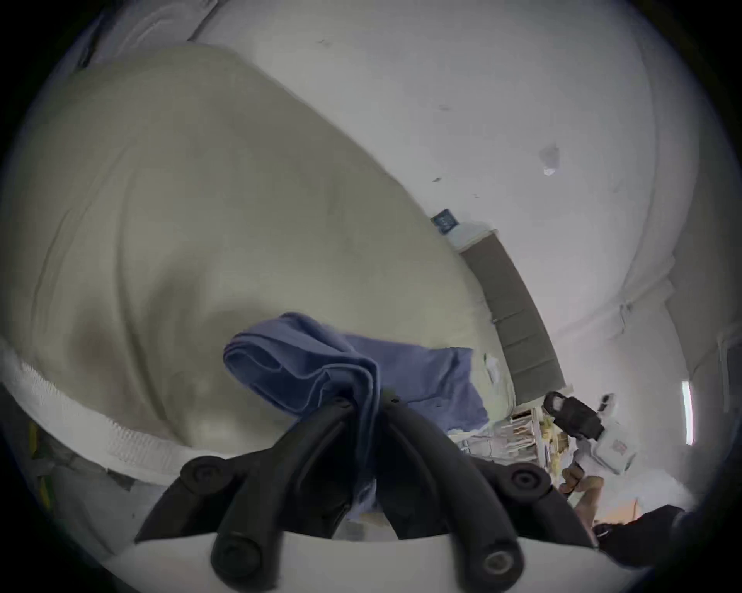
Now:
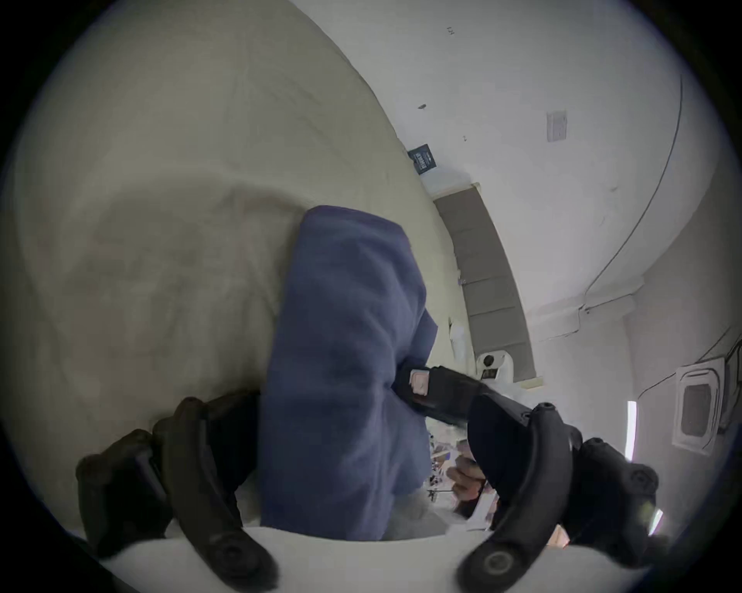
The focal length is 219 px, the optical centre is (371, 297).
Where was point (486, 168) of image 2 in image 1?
[499, 213]
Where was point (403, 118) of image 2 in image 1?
[422, 192]
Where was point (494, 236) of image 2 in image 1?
[515, 275]
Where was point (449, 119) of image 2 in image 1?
[458, 183]
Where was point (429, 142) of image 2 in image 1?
[448, 206]
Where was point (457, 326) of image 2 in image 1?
[490, 357]
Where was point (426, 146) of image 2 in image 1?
[446, 210]
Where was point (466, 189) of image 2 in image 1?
[486, 236]
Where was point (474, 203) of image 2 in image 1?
[495, 248]
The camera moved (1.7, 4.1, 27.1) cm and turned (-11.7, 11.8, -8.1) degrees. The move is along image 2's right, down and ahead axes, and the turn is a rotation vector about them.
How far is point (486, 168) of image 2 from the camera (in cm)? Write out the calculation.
Match in image 1: (499, 213)
Lens distortion: too large to triangulate
Depth by eye ≈ 110.5 cm
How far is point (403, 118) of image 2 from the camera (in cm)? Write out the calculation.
Match in image 1: (422, 192)
Lens distortion: too large to triangulate
Depth by eye ≈ 84.3 cm
